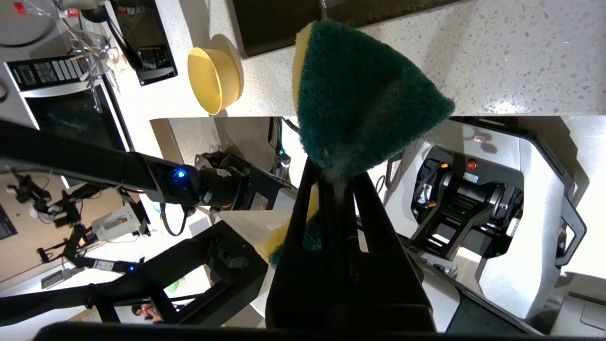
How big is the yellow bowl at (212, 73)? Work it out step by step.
Actual span ≈ 10.3 cm
Edges: (204, 49), (224, 108)
Span in the image = √((224 - 204)² + (108 - 49)²) = 62 px
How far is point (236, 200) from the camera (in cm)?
69.0
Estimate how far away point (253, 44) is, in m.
0.540
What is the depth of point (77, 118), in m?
1.170
